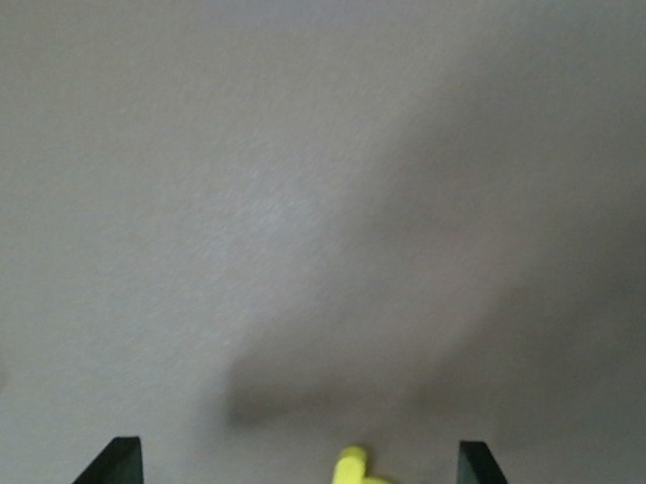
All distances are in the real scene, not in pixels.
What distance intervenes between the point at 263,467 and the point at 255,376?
0.103 feet

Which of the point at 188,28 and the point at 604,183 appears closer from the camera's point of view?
the point at 604,183

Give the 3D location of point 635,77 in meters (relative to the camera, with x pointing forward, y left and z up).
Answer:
(0.153, -0.090, 0.047)

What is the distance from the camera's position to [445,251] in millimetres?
166

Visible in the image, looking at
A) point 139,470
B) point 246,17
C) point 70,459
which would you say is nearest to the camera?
point 139,470

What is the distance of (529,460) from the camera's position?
16.4cm

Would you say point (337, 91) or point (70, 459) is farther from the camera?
point (70, 459)

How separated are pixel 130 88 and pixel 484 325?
0.137 m

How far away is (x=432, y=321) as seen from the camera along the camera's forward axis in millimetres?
168

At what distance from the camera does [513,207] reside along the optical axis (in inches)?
6.34

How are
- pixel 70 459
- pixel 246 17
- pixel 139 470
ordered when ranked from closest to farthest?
pixel 139 470 < pixel 246 17 < pixel 70 459

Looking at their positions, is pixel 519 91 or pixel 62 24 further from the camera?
pixel 62 24

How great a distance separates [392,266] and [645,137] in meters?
0.082

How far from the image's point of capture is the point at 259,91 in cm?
17.3

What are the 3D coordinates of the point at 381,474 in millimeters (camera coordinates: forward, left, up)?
(173, -19, -76)

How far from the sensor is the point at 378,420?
0.172m

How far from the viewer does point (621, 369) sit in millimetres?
158

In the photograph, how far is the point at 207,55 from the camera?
6.91 inches

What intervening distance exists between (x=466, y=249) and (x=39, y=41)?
0.515ft

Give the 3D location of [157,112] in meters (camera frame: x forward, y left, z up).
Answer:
(0.180, 0.054, 0.042)

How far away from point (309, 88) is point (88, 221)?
0.087m

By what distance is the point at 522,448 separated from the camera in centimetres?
16.5

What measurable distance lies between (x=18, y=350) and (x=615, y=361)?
0.654 feet
